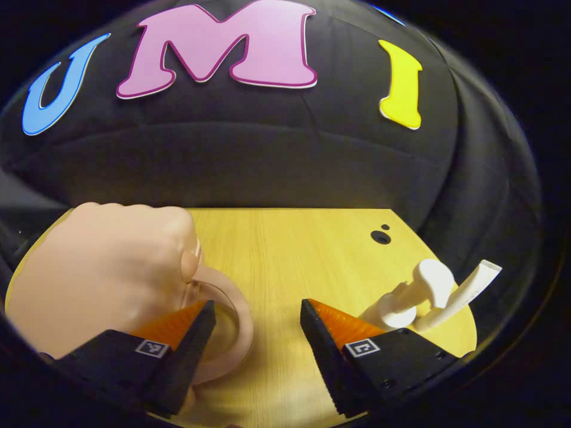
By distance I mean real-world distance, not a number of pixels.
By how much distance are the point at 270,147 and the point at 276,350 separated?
0.393m

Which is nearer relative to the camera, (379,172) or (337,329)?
(337,329)

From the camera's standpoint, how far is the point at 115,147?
0.258m

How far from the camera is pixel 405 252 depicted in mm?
400

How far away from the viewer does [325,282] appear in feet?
1.036

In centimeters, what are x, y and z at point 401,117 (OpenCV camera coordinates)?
(29.6, -26.9, 35.2)

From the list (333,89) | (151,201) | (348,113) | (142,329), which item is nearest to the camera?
(142,329)

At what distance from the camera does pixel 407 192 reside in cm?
54.5

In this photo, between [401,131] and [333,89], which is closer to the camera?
[333,89]

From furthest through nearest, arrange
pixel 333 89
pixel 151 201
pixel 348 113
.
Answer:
pixel 151 201 > pixel 348 113 > pixel 333 89

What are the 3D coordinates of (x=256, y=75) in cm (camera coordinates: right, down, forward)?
(-4.0, -27.2, 24.7)

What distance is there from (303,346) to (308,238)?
260mm

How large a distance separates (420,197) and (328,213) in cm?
39.0

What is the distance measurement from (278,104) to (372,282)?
41.0 cm

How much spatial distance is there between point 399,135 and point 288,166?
312 millimetres

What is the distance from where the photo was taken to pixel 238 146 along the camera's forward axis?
346 millimetres

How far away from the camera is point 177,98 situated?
9.45 inches

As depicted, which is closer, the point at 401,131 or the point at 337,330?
the point at 337,330

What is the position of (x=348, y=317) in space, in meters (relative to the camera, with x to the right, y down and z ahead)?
(0.045, 0.078, 0.108)

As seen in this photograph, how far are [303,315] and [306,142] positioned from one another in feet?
1.148

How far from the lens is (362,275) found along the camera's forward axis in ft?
1.100

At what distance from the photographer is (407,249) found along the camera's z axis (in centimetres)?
41.0

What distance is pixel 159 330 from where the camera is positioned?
0.072 m
